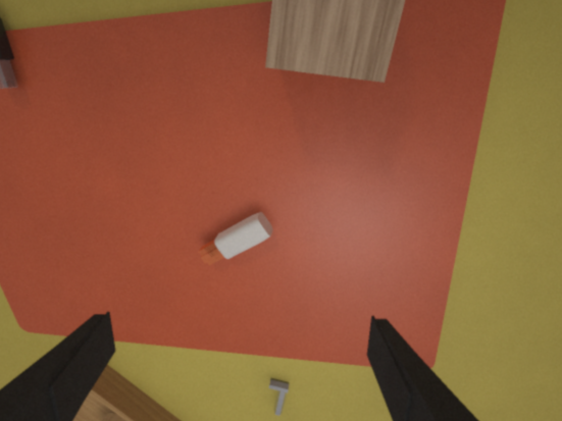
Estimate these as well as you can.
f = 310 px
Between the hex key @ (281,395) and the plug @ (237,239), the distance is 14.6 cm.
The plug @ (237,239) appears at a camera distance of 18.1 cm.
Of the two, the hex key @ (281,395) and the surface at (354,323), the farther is the hex key @ (281,395).
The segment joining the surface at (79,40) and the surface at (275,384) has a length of 26.6 cm.
